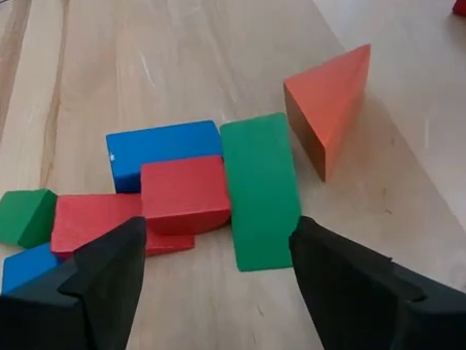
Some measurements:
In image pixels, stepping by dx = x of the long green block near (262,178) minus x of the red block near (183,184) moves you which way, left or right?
right
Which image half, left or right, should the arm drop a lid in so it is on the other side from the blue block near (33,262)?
right
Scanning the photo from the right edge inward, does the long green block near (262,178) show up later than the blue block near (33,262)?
no
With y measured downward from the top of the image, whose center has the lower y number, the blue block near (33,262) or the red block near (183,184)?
the red block
